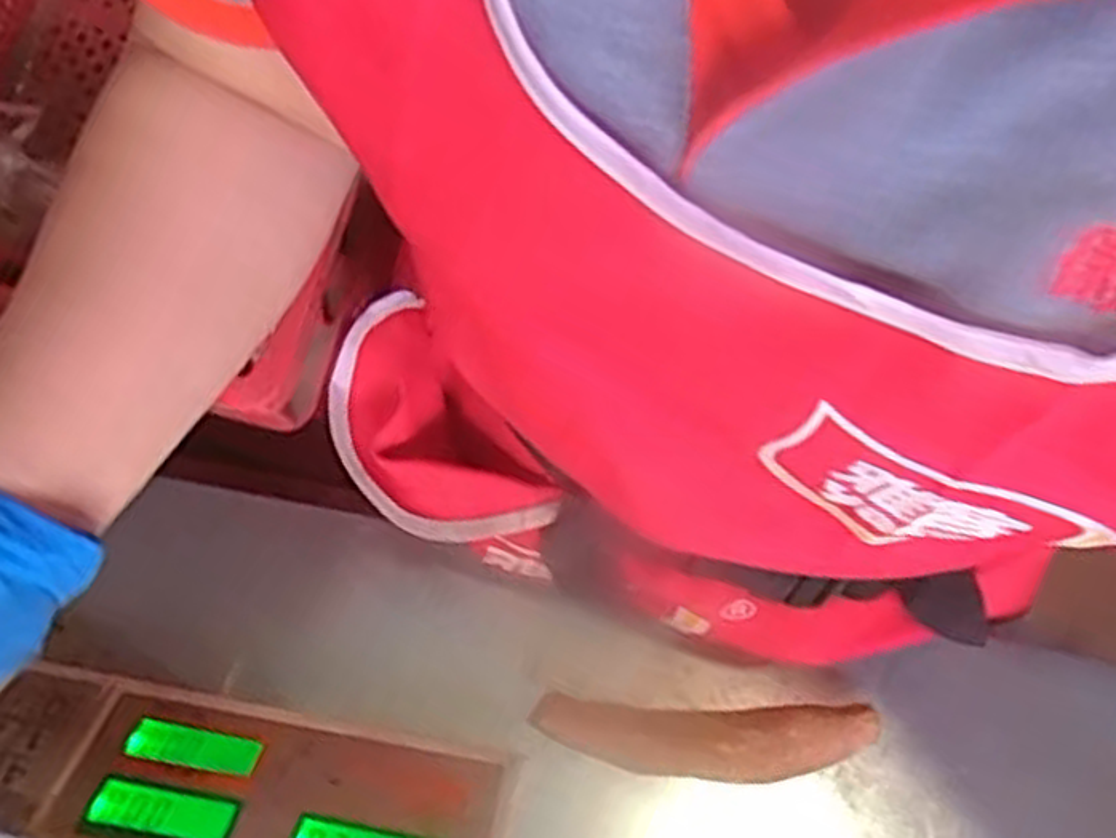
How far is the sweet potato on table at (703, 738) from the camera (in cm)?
50.0
